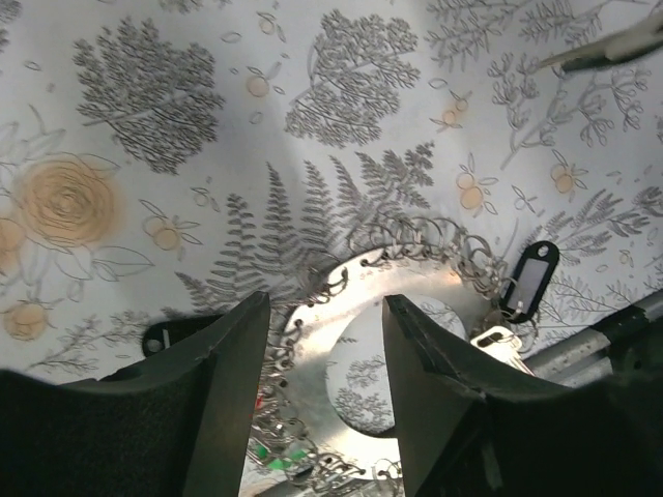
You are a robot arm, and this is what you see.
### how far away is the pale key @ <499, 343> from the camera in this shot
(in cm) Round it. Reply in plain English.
The camera is separated from the pale key @ <499, 343> by 22 cm.

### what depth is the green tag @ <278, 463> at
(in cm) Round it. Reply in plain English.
Relative to the camera, the green tag @ <278, 463> sits at a depth of 22 cm.

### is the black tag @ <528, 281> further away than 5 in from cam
yep

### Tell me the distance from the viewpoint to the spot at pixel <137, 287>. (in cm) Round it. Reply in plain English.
In this image, the depth of the spot at pixel <137, 287> is roughly 19 cm.

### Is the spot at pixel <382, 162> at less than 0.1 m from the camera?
nope

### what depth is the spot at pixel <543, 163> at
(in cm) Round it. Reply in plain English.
Looking through the camera, the spot at pixel <543, 163> is about 22 cm away.

